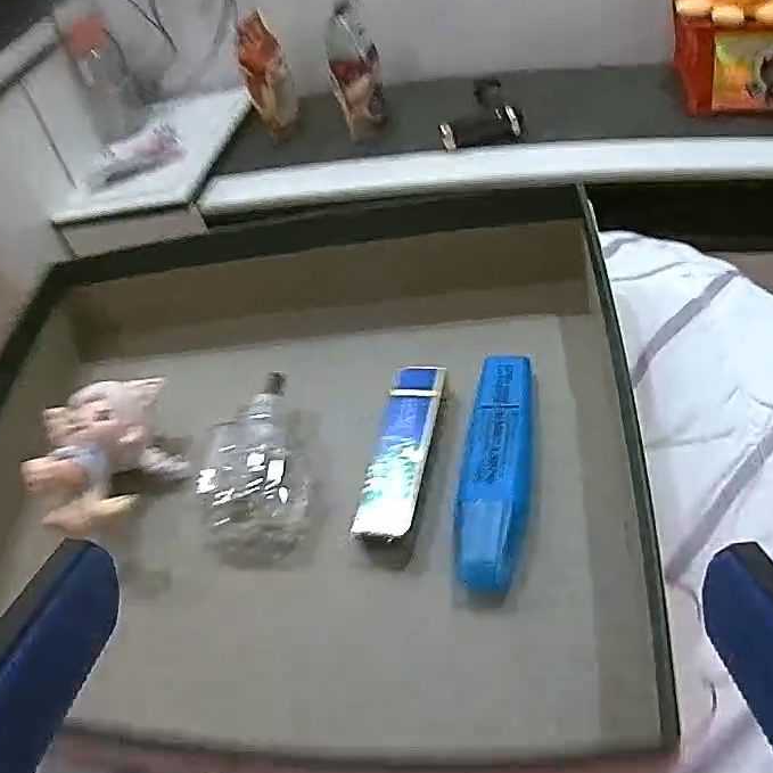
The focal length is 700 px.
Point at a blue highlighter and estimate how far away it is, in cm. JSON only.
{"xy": [498, 445], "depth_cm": 25.8}
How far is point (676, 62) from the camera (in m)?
1.098
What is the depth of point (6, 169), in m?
1.032
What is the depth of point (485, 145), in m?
1.040
